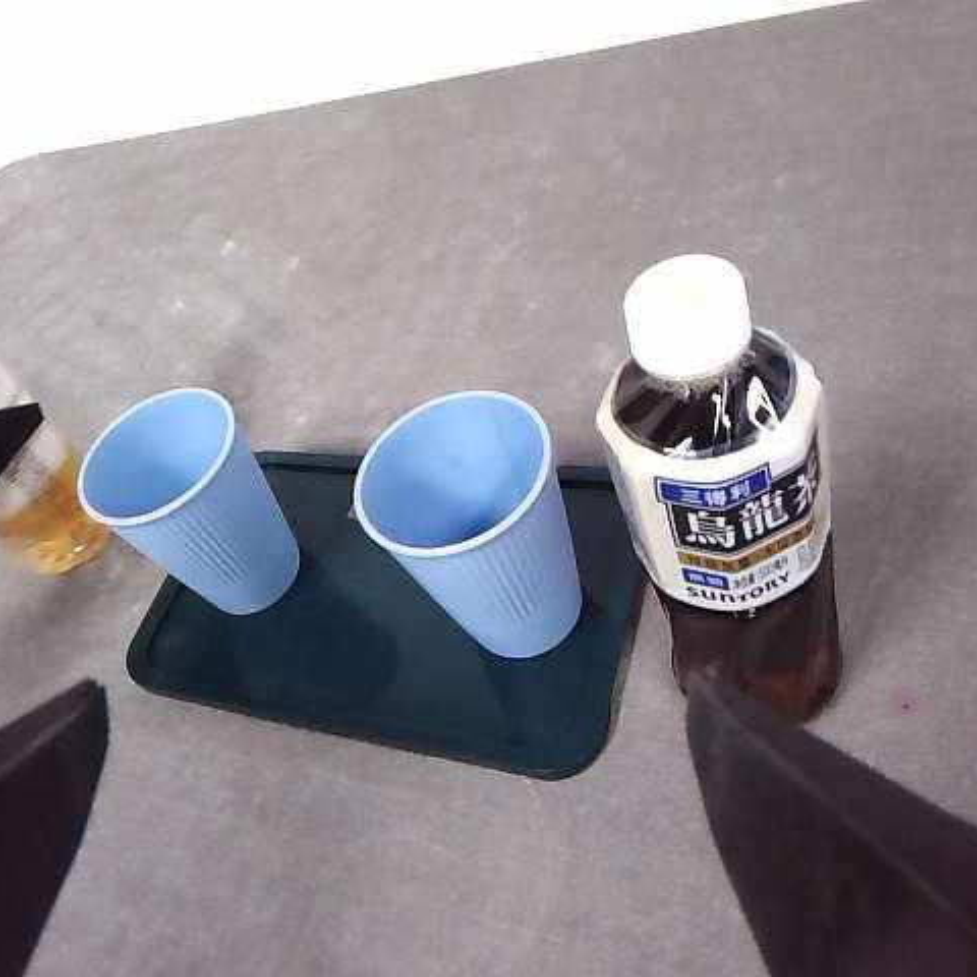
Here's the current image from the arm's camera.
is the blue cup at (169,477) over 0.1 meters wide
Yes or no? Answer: No.
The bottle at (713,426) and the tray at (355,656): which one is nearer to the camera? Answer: The bottle.
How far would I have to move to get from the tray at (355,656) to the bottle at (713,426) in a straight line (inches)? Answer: 9.9 inches.
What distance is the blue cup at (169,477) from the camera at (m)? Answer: 0.476 meters.
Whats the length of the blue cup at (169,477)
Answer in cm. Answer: 11.9 centimeters.
